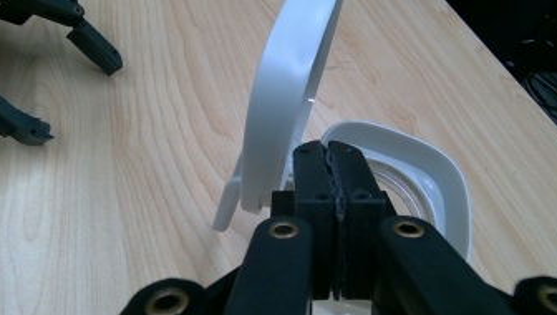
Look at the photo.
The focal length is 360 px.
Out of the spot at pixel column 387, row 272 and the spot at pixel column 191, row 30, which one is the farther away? the spot at pixel column 191, row 30
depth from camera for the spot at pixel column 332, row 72 34.8 cm
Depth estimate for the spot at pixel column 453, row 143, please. 32.7 cm
